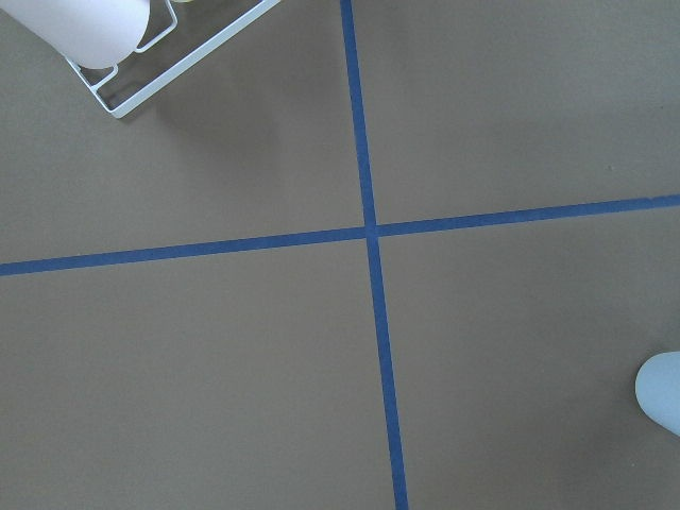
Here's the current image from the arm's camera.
Q: how far away is point (504,259) from the camera in this shot
(a) 40.5 centimetres
(b) 18.5 centimetres
A: a
Q: Distance between point (74,333) and point (477,286) please
(a) 7.0 centimetres
(b) 3.2 centimetres
(c) 33.0 centimetres
(d) 15.2 centimetres
A: c
Q: How long would a straight line from point (188,22) to point (380,281) be?
(a) 27.7 centimetres
(b) 39.4 centimetres
A: a
